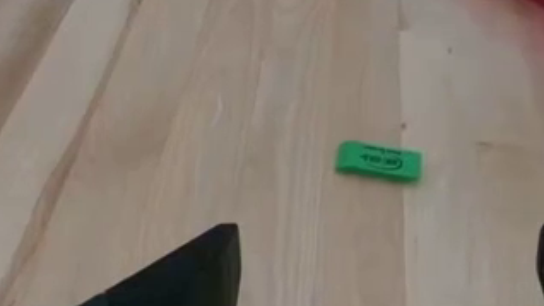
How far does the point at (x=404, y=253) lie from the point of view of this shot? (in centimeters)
28.8 cm
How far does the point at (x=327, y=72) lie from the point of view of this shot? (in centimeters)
36.9 cm
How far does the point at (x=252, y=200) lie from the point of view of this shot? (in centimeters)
30.8 cm
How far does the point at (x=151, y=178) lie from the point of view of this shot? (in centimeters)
31.7 cm
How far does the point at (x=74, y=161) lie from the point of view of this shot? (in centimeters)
32.3 cm
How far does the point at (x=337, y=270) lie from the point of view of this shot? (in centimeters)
28.2 cm
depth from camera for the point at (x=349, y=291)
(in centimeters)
27.6 cm
